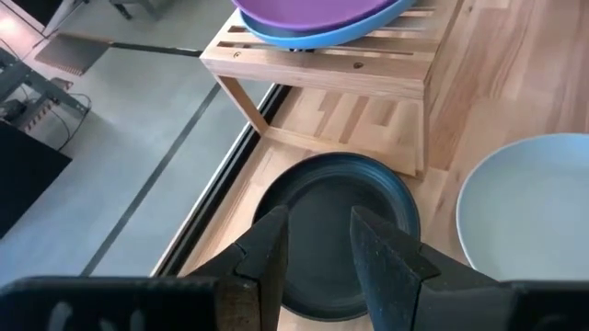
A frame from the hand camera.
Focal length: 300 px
**Would you need to slide right to line up with the off-white plate seen at 522,208?
(A) Yes
(B) No**
(A) Yes

**Would you need to slide right to line up with the black plate seen at 338,180?
(A) No
(B) Yes**
(B) Yes

**fingertips to the purple plate seen at 297,15, forward component along the gripper's pointing direction only?
(A) 192 millimeters
(B) 370 millimeters**
(A) 192 millimeters

**From the hand camera, give the purple plate seen at 297,15's vertical offset from the gripper centerline.
(A) down by 93 millimeters
(B) up by 93 millimeters**
(B) up by 93 millimeters

**Estimate how much forward motion is left before the fingertips draw level with the black plate seen at 338,180.
(A) 581 millimeters
(B) 388 millimeters
(C) 259 millimeters**
(C) 259 millimeters

**Is the off-white plate seen at 522,208 still farther away than 76 millimeters along the line the tool tip is pointing?
(A) Yes
(B) No**
(A) Yes

